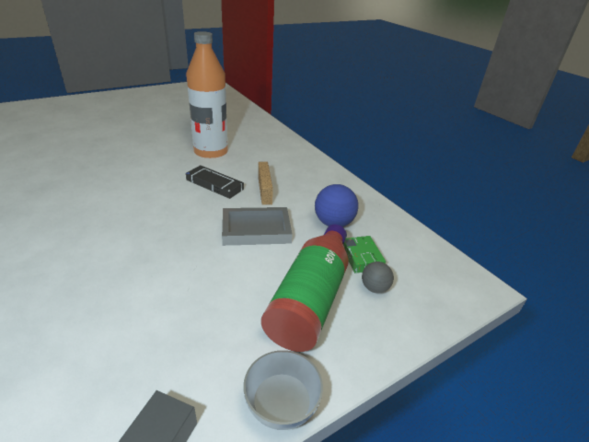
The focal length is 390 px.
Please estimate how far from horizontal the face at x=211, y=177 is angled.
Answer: 1°.
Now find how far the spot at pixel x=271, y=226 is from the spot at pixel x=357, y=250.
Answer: 13.3 centimeters.
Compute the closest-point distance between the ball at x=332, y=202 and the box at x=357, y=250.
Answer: 2.6 centimeters.
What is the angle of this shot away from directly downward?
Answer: 54°.
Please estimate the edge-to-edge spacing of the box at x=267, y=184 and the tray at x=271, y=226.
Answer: 3.2 centimeters.
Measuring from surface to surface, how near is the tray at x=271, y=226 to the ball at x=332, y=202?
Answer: 4.1 centimeters.
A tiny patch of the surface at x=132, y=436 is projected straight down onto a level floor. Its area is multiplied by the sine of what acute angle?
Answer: 90°.
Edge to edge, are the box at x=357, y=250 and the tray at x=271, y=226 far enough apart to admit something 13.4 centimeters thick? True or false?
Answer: False.
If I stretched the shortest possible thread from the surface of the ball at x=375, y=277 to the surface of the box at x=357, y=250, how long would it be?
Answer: 1.0 centimeters.
